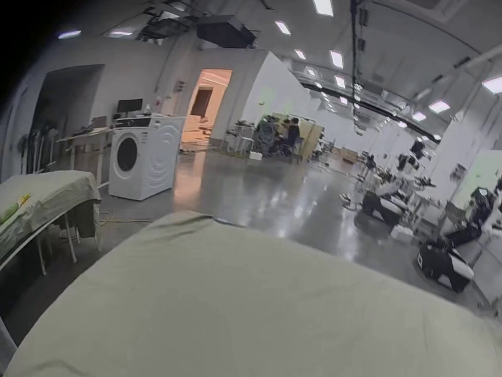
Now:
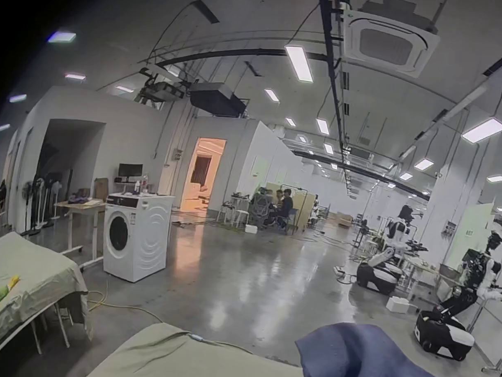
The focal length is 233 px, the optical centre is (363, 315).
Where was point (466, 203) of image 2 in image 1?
[479, 149]
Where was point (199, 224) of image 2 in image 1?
[200, 151]
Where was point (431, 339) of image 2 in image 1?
[433, 266]
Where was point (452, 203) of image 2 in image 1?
[464, 147]
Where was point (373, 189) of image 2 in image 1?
[381, 127]
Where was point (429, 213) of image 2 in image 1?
[439, 155]
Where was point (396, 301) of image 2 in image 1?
[400, 229]
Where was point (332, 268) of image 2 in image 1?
[338, 195]
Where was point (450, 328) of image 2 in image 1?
[452, 258]
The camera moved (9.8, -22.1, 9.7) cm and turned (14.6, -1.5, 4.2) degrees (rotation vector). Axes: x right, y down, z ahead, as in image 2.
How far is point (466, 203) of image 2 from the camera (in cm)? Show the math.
In image 1: (479, 149)
Lens distortion: too large to triangulate
Depth by eye ≈ 527.9 cm
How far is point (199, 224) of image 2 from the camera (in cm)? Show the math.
In image 1: (200, 151)
Lens distortion: too large to triangulate
Depth by eye ≈ 436.8 cm
